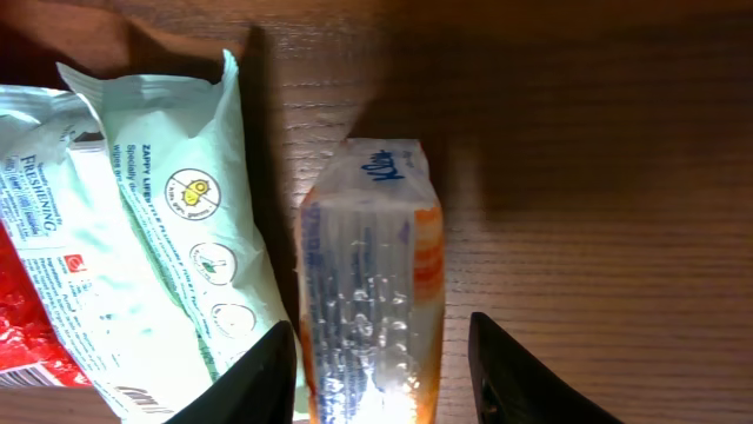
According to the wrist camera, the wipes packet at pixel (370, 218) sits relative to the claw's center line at 4 cm up.
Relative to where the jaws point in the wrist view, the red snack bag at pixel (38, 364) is 3 cm down.
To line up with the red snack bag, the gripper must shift left.
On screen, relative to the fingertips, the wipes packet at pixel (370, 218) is higher.
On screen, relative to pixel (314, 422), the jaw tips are higher.
